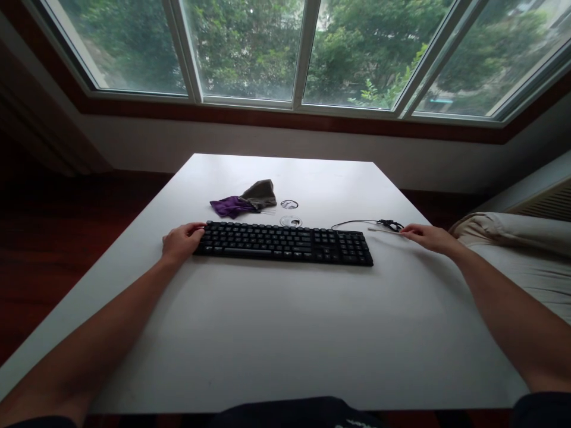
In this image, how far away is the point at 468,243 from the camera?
1.399 meters

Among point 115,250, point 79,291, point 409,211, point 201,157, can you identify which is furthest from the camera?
point 201,157

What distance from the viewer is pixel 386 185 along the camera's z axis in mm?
793

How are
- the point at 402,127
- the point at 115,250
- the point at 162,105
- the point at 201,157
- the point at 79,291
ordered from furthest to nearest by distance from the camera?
the point at 402,127 → the point at 162,105 → the point at 201,157 → the point at 115,250 → the point at 79,291

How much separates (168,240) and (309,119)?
1.408m

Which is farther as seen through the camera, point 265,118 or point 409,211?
point 265,118

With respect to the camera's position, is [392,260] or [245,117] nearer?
[392,260]

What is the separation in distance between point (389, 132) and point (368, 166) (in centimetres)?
84.3

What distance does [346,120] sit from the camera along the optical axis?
133.8 cm

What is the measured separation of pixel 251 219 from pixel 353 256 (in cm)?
32.3

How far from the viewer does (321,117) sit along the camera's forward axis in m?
1.310

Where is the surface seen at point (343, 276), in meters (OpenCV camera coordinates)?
(0.131, 0.190, 0.432)

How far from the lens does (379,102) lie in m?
5.384

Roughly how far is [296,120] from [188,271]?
142.6 cm

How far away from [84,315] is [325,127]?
170.6 cm

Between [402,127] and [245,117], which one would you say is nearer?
[245,117]

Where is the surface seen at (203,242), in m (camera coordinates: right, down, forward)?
(-0.210, 0.097, 0.460)

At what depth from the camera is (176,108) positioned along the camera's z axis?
1.250m

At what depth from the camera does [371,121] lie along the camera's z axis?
4.358 ft

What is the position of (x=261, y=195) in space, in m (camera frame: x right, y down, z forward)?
(-0.084, -0.081, 0.628)

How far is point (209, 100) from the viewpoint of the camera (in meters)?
1.305

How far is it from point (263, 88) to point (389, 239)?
758.5 centimetres

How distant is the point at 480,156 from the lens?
5.777 ft
